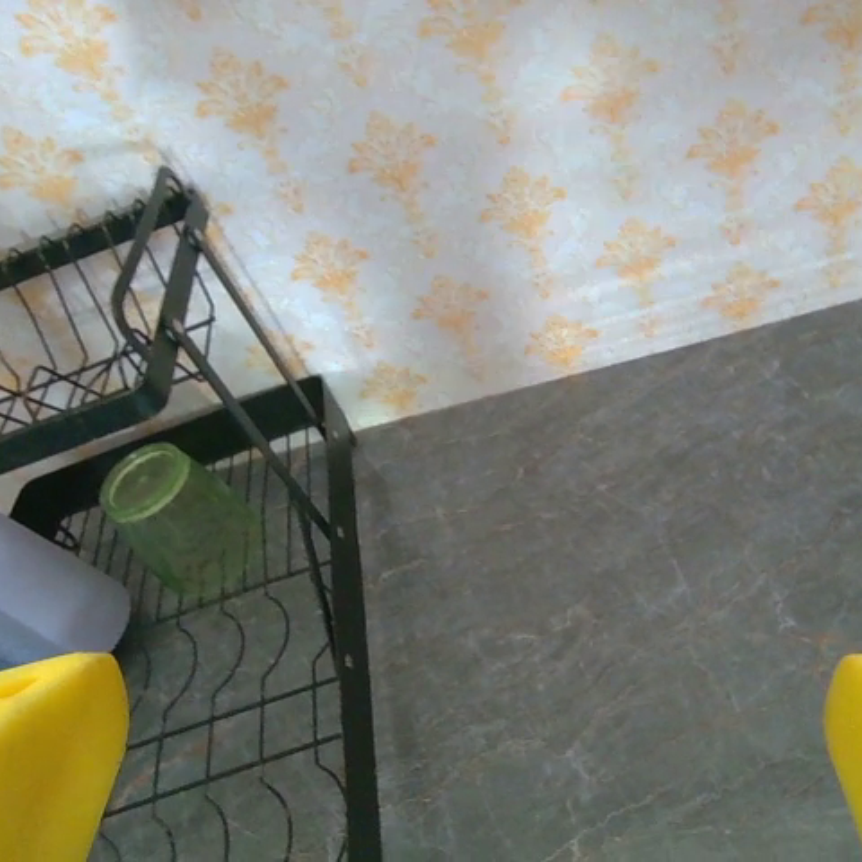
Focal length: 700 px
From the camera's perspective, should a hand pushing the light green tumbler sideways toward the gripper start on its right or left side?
Left
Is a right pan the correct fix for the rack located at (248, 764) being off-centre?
No
